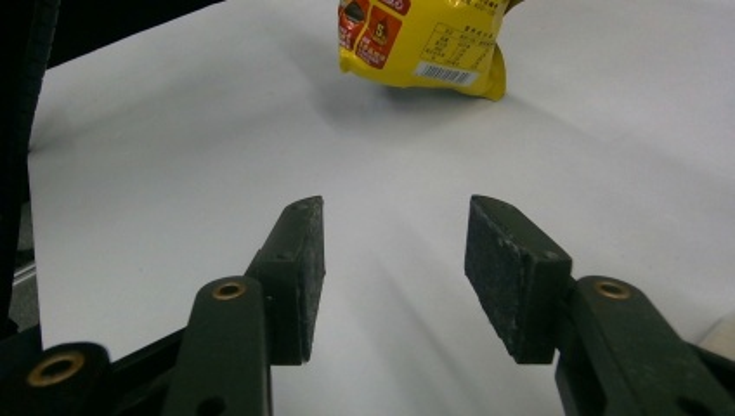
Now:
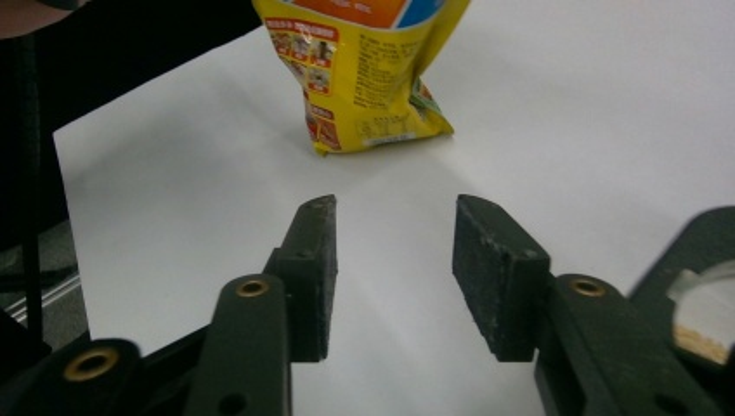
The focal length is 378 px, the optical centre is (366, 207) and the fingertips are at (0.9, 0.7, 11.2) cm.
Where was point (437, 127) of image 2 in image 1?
[490, 84]
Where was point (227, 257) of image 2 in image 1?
[218, 239]
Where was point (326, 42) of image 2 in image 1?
out of view
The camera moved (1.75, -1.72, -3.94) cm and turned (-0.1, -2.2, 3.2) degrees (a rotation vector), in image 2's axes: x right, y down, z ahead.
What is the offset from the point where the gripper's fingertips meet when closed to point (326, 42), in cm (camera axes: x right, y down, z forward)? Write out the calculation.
In image 1: out of view, so can't triangulate
Depth ≈ 20.4 cm
Right of the camera = (x - centre x) × depth / focal length = (326 - 366) × 20.4 / 378 = -2.2 cm
Down from the camera = (y - centre y) × depth / focal length = (42 - 207) × 20.4 / 378 = -8.9 cm
From the fingertips = (right, down, depth) - fingertips = (-2.2, -8.9, 20.4) - (0.9, 0.7, 11.2) = (-3.1, -9.6, 9.2) cm
Is that point where the fingertips would close? no
